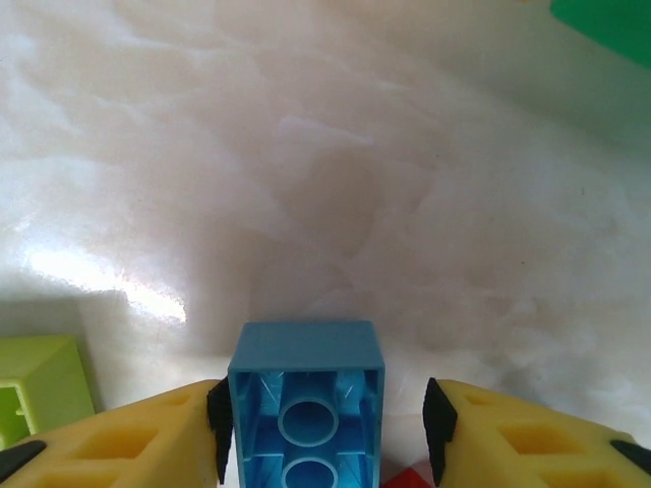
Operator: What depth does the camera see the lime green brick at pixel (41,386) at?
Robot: 8.9 cm
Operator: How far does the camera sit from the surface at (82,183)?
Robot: 9.2 cm
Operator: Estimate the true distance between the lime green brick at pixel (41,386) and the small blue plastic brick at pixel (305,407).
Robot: 6.0 cm
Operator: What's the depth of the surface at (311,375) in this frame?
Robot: 9.1 cm
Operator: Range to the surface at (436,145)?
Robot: 9.1 cm
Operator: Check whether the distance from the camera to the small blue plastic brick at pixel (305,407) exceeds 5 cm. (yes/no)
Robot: yes
